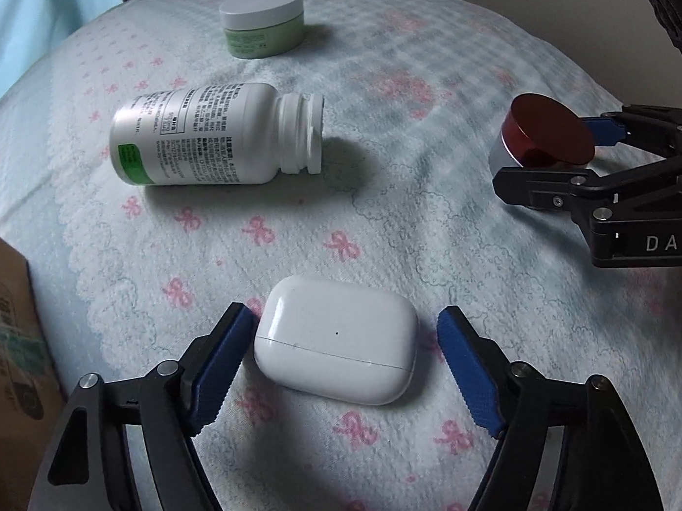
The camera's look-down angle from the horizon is 69°.
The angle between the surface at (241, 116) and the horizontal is 28°.
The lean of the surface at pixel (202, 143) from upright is 34°.
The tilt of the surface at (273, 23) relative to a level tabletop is 85°.
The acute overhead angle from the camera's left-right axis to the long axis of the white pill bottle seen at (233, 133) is 1°.
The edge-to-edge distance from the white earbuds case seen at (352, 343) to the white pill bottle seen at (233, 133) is 4.6 cm.
